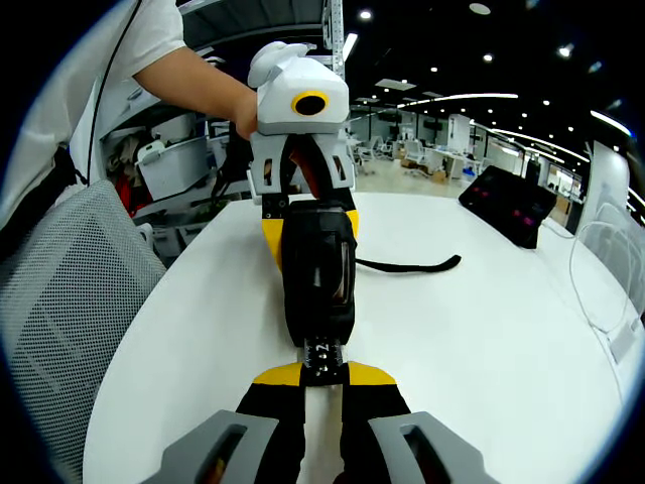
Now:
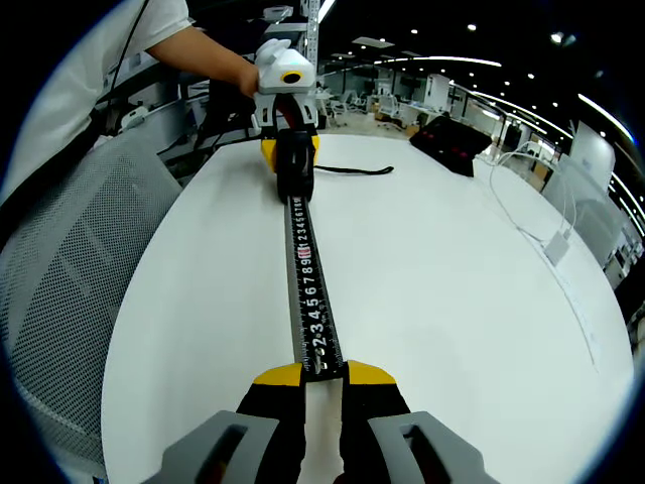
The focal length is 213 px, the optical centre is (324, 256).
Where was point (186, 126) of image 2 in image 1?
[206, 168]
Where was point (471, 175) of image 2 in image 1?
[534, 247]
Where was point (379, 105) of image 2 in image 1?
[405, 151]
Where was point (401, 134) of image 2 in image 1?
[428, 181]
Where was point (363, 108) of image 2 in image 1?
[389, 154]
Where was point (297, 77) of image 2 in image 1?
[320, 103]
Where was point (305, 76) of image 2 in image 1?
[334, 101]
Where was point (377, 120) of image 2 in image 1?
[404, 167]
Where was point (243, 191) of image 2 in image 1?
[237, 299]
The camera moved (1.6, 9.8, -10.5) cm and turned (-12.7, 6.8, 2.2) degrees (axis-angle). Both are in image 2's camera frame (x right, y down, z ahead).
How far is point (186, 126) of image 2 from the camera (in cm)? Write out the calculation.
In image 1: (206, 168)
Lens distortion: too large to triangulate
Depth: about 93.2 cm
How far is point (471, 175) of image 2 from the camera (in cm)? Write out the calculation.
In image 1: (534, 247)
Lens distortion: too large to triangulate
Depth: about 40.4 cm
